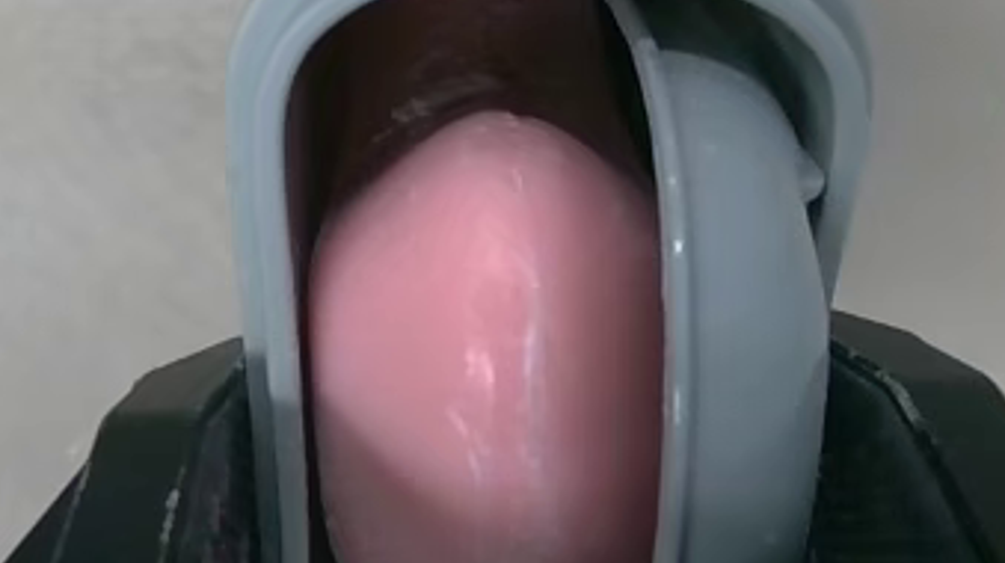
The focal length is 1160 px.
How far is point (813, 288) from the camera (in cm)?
7.2
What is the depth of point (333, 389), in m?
0.075
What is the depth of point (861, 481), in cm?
7.4
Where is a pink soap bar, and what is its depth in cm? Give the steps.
Pixel: (484, 277)
Edge pixels: (314, 426), (658, 418)
Apparent span = √((658 − 314)² + (426 − 418)²) = 344 px
Real span ≈ 2.2 cm
Depth = focal length × real span ÷ apparent span = 1160 × 2.2 ÷ 344 = 7.4 cm
